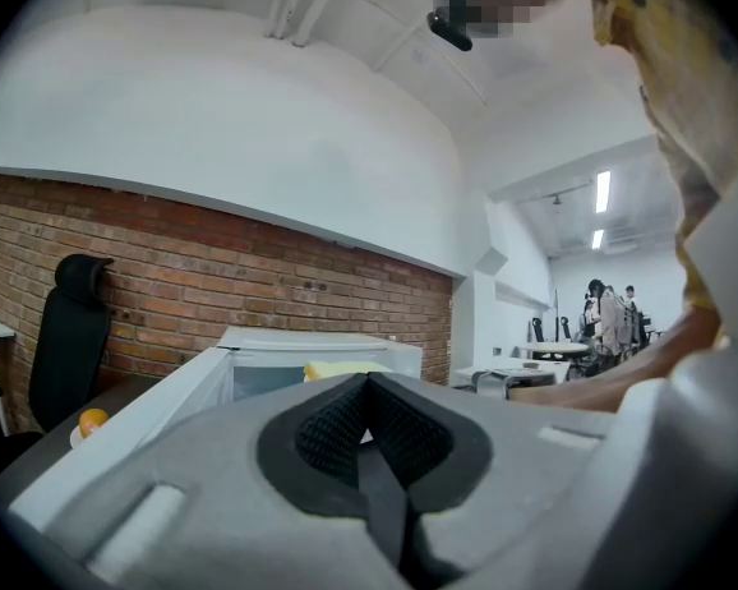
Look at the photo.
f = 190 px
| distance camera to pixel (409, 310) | 119 centimetres |
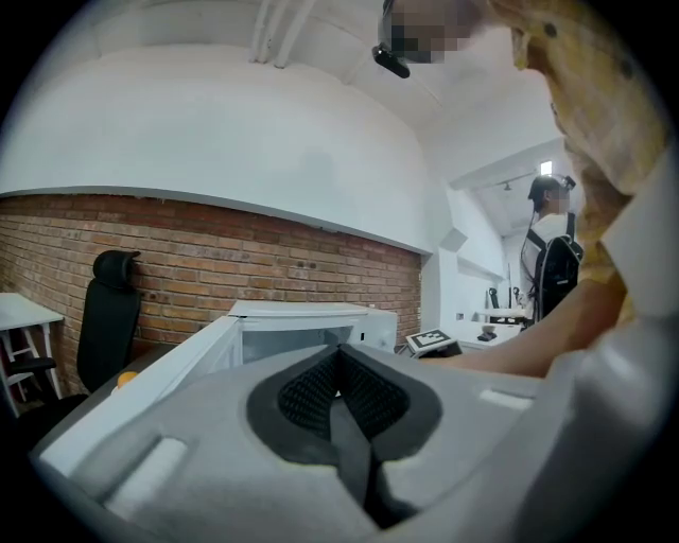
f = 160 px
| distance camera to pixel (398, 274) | 125 centimetres |
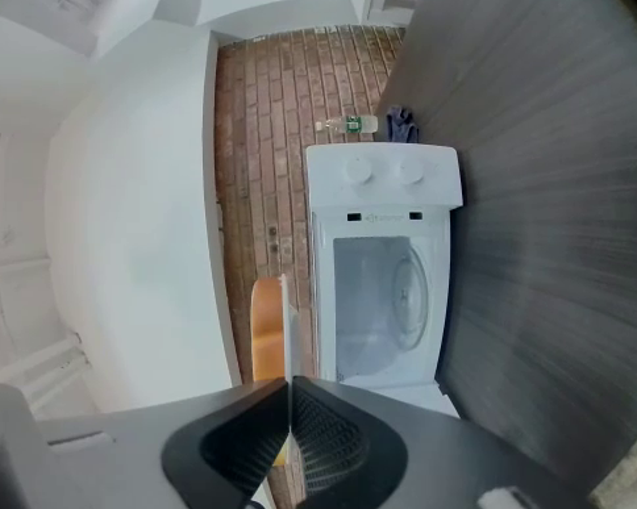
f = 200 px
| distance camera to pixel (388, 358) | 43 centimetres |
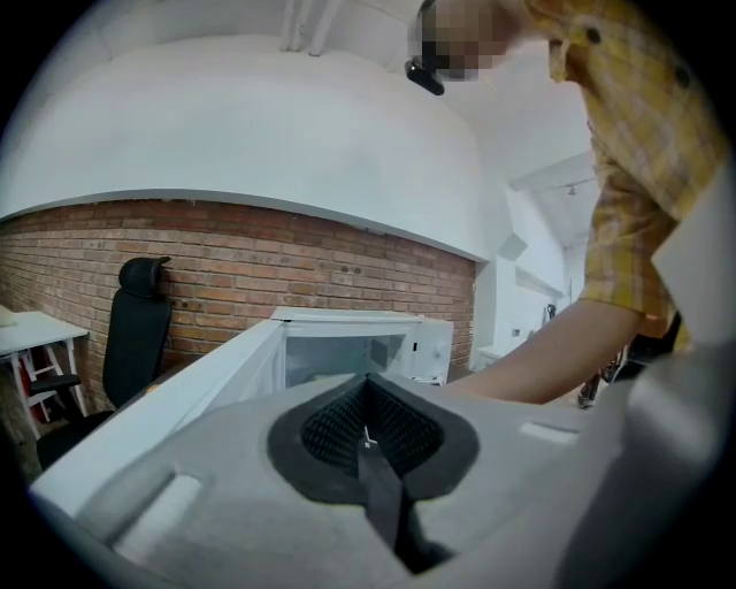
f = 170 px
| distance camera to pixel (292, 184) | 63 centimetres |
